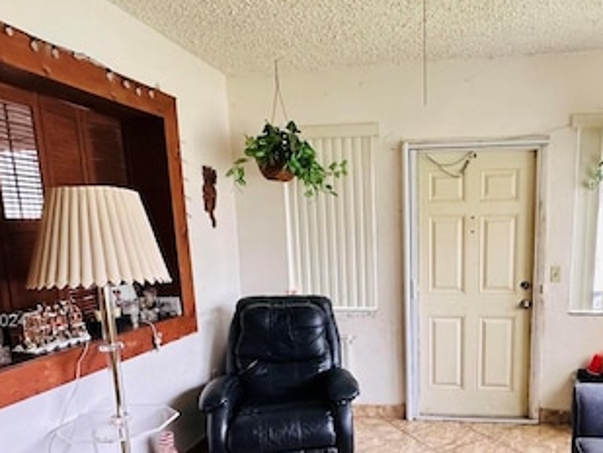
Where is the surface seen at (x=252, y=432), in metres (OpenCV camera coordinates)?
(-0.24, 1.07, 2.42)

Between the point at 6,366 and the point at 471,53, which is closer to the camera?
the point at 6,366

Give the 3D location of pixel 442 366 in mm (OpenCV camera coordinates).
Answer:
(1016, 1008, 3215)

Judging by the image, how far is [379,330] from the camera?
132 inches

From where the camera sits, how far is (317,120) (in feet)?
11.6

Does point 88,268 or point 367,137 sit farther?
point 367,137

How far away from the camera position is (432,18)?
2669 millimetres

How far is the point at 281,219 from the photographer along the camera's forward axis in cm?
357

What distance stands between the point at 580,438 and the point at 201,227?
2.51 meters

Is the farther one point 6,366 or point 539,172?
point 539,172

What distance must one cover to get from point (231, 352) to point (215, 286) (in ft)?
1.73

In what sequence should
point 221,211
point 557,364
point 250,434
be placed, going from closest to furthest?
1. point 250,434
2. point 557,364
3. point 221,211

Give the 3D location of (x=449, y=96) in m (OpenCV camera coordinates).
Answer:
(1.00, -0.82, 3.22)

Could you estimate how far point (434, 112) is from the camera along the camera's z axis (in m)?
3.26

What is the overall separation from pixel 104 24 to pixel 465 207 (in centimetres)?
218

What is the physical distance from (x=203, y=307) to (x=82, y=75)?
141 cm

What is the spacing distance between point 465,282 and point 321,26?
1756 millimetres

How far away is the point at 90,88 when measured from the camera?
100 inches

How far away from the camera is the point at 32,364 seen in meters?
2.06

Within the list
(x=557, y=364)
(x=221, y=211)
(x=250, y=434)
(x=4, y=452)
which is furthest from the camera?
(x=221, y=211)

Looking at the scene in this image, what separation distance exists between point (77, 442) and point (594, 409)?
2279mm

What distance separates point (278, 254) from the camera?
3.59 meters

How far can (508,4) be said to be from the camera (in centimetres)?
245
